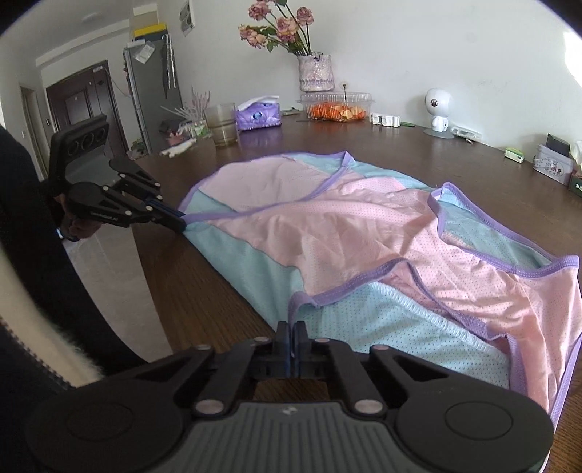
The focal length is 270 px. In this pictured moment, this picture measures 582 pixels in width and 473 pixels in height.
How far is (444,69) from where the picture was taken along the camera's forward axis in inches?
20.57

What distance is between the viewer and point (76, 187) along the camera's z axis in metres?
0.22

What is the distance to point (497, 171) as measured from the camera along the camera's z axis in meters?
0.38

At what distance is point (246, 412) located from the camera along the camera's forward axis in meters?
0.05

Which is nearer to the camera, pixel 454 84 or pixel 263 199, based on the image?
pixel 263 199

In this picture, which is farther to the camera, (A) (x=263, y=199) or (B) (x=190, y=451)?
(A) (x=263, y=199)

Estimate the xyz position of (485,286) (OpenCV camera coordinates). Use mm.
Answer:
(159, 20, 180)

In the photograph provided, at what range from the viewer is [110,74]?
2.78 m

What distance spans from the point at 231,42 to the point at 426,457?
199.9cm

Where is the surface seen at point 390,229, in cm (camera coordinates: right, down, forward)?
(9.6, -3.2, 25.2)

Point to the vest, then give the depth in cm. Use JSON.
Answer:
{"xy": [327, 233], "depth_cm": 25.8}

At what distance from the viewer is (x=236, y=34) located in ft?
4.01

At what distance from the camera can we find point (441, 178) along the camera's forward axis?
35.8 centimetres

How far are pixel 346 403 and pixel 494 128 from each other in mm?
782

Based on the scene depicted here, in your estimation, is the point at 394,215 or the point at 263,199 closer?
the point at 394,215

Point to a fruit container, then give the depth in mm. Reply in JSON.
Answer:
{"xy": [337, 106], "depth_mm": 753}

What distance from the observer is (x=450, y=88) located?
21.39 inches

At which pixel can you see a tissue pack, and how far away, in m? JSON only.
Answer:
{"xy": [258, 115], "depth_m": 0.740}

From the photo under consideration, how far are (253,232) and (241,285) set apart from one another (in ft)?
0.24

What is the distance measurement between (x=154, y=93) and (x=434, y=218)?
3.30 m

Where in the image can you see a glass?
(223, 124)
